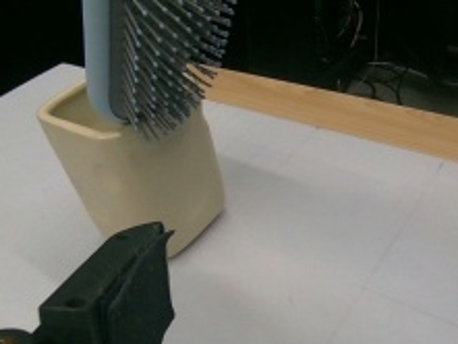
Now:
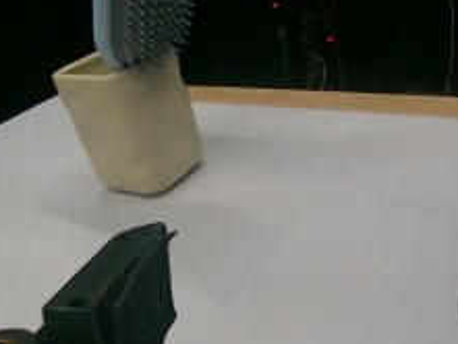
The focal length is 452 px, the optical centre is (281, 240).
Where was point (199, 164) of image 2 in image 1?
[220, 215]
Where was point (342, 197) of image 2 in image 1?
[397, 306]
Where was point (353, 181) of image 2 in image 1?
[410, 277]
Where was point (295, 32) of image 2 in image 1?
out of view
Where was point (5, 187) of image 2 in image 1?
out of view
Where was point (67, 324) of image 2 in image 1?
on the gripper
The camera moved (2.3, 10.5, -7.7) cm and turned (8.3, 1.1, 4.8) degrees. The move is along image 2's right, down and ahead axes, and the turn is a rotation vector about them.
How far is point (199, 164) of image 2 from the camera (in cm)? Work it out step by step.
Same point in image 1: (220, 215)
Lens distortion: small
Without the rotation = (220, 215) rotated by (-8.3, -1.1, -4.8) degrees = (212, 286)
Shift in y = 286 - 164 = 122 px
Pixels from centre = 286 - 240 = 46 px
Depth = (focal length × move down - pixels from centre × move ahead) / shift = (452 × 10.5 - 46 × (-7.7)) / 122 = (4746 - (-354.2)) / 122 = 5100.2 / 122 = 41.8 cm
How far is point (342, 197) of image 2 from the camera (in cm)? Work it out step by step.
Same point in image 1: (397, 306)
Lens distortion: small
Without the rotation = (397, 306) rotated by (-8.3, -1.1, -4.8) degrees = (399, 364)
Shift in y = 364 - 197 = 167 px
Pixels from centre = 364 - 240 = 124 px
Depth = (focal length × move down - pixels from centre × move ahead) / shift = (452 × 10.5 - 124 × (-7.7)) / 167 = (4746 - (-954.8)) / 167 = 5700.8 / 167 = 34.1 cm
